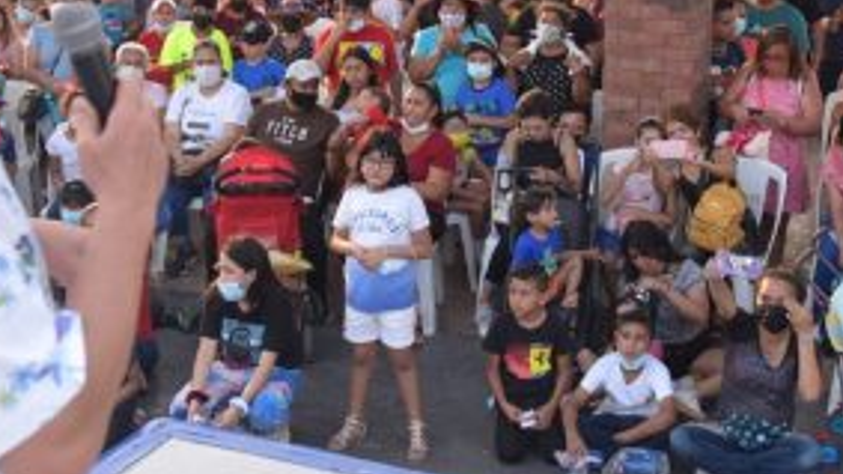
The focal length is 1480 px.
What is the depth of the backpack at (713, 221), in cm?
636.7
